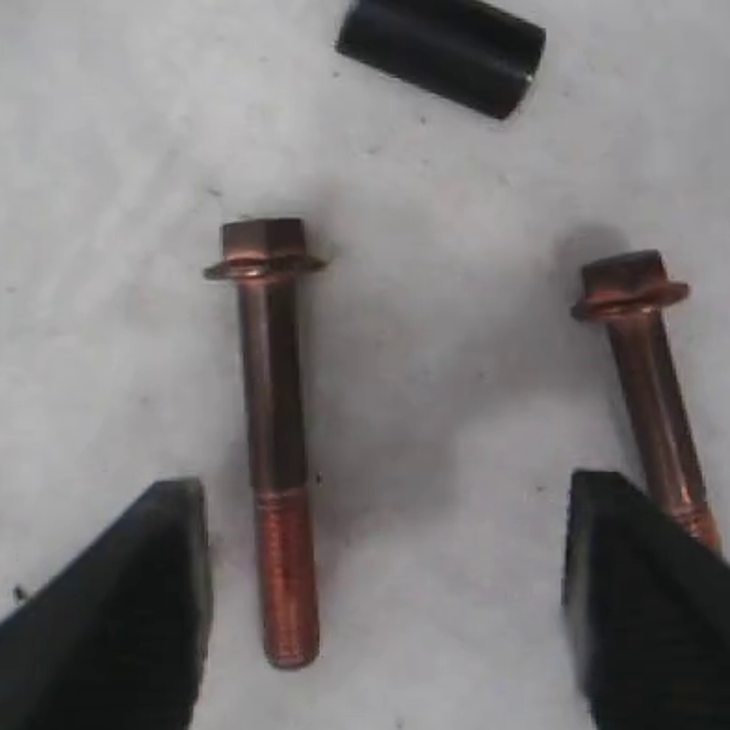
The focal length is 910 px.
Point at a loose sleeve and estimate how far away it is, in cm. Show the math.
Position in the image: (439, 36)
Edge pixels: (352, 1), (531, 78)
Span in pixels = √((531 − 352)² + (78 − 1)²) = 195 px
Physical span ≈ 3.3 cm
Distance = focal length × physical span ÷ span in pixels = 910 × 3.3 ÷ 195 = 15.4 cm
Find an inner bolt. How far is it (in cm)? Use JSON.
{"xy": [272, 433], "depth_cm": 14.3}
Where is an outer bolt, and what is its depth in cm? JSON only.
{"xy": [651, 389], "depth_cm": 15.5}
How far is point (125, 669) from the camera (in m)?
0.085
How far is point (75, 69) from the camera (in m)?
0.153
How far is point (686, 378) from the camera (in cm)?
16.6
